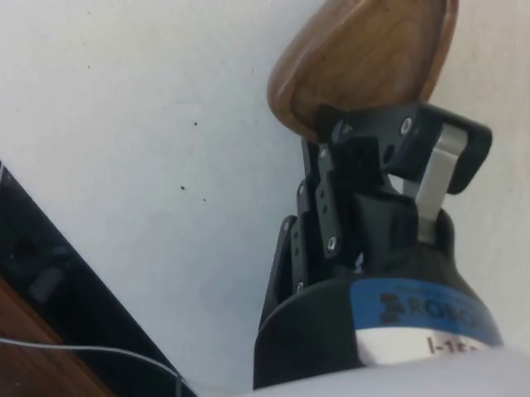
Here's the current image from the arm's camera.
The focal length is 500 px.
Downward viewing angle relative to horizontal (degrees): 48
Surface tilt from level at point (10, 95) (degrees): 0
